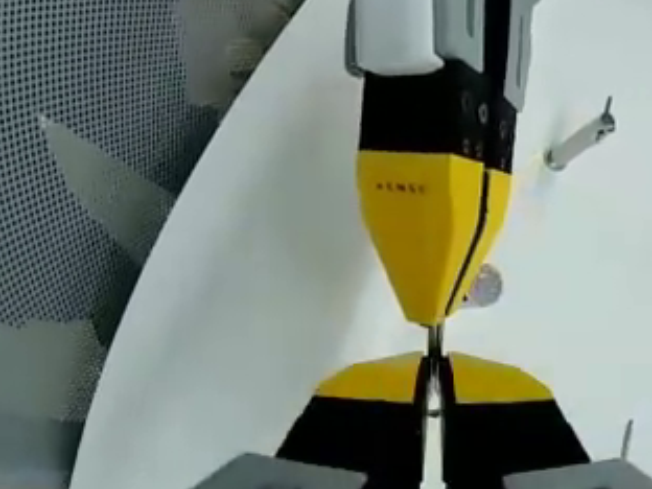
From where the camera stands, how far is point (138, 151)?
9.79 inches

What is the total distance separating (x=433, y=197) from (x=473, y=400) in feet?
0.151

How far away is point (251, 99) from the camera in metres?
0.258

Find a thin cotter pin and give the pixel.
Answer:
(433, 358)

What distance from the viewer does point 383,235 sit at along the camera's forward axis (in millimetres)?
108

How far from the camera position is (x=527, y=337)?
24.6 cm

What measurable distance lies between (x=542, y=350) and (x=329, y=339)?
13.0 cm

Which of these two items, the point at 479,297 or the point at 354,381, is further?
the point at 479,297

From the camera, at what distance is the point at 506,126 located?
4.90 inches

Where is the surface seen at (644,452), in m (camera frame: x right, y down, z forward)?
(0.216, 0.168, 0.235)

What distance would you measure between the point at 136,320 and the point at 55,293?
0.188ft

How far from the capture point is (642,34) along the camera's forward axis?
0.309m

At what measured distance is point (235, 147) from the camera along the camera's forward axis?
0.826 feet

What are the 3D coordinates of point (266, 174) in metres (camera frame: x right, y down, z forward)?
(-0.035, -0.039, 0.251)

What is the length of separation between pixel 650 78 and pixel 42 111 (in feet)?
1.526

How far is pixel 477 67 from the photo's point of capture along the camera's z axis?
0.314 ft

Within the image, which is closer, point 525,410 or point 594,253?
point 525,410

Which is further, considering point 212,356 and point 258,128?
point 258,128
